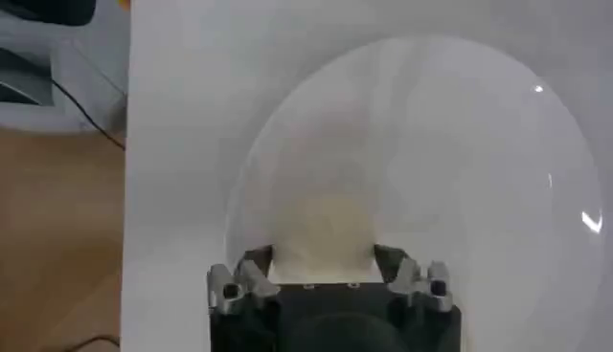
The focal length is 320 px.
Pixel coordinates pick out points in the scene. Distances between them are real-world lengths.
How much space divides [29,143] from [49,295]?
0.43 m

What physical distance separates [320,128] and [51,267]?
39.99 inches

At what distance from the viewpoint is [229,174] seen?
236mm

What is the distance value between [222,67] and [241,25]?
0.03m

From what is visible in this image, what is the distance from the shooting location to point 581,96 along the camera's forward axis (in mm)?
272

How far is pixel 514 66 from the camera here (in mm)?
247

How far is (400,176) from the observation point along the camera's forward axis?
0.25 meters

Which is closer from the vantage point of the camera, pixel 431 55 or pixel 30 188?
pixel 431 55

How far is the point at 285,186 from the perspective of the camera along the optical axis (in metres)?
0.23

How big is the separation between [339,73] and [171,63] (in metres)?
0.12

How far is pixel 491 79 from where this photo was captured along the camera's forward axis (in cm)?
24.9

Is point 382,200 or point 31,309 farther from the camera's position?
point 31,309

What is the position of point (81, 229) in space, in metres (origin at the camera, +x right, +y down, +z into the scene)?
(-0.645, 0.132, 0.887)

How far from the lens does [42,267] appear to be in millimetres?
875

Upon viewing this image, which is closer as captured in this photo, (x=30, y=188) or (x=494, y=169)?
(x=494, y=169)

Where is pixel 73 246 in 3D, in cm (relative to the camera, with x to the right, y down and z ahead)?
(-66.9, 18.1, 88.5)

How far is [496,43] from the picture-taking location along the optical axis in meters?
0.26
